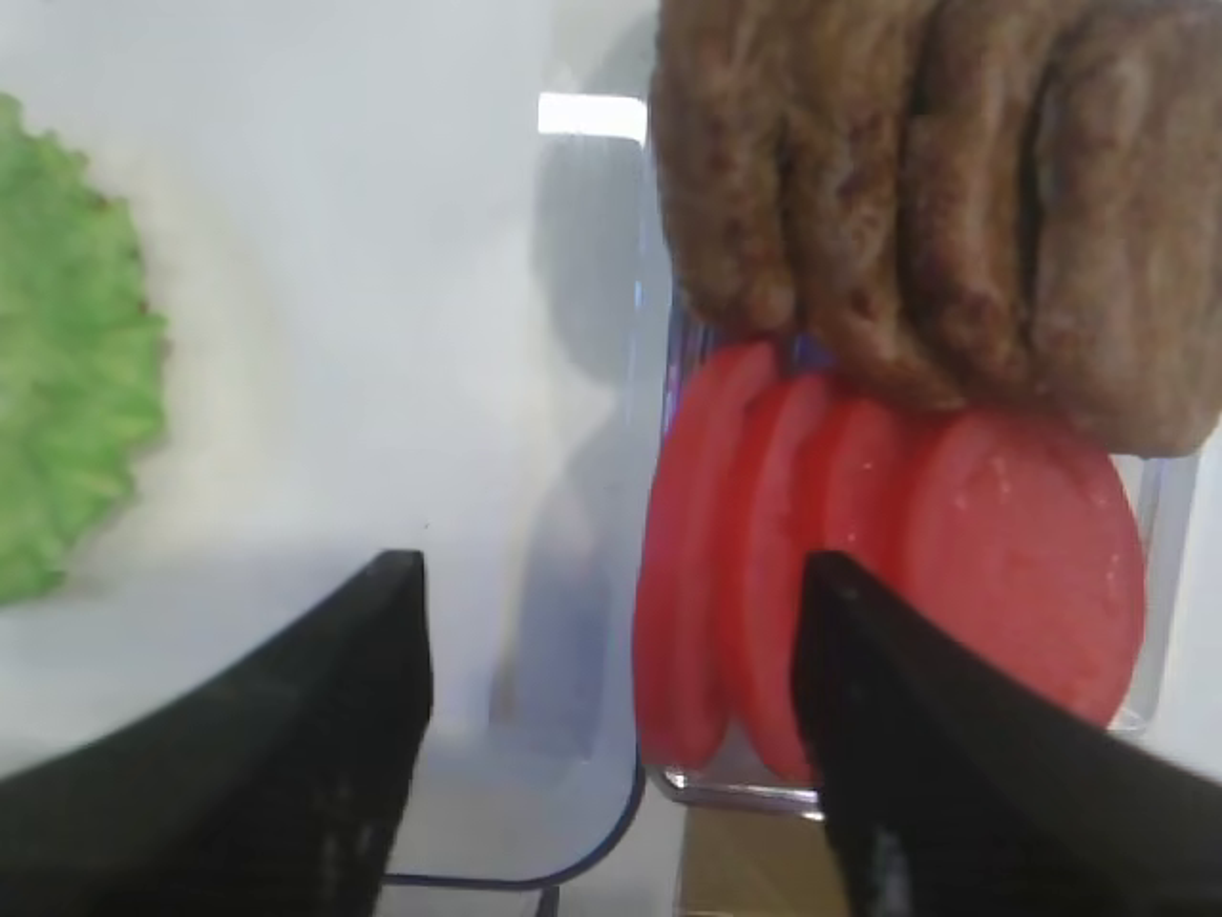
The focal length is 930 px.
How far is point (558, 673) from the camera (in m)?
0.227
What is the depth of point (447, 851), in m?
0.229
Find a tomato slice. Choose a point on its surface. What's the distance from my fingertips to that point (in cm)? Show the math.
Where the fingertips would meet: pixel (613, 620), depth ≈ 12.2 cm
Tomato slice: pixel (680, 702), depth ≈ 15.8 cm
Ahead = object depth − fingertip depth = 15.8 − 12.2 = 3.6 cm
Right of the fingertips ≈ 1.1 cm
Down from the fingertips ≈ 2.1 cm
Straight-line distance = √(ahead² + right² + down²) = √(3.6² + 1.1² + 2.1²) = 4.3 cm
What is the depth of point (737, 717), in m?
0.173
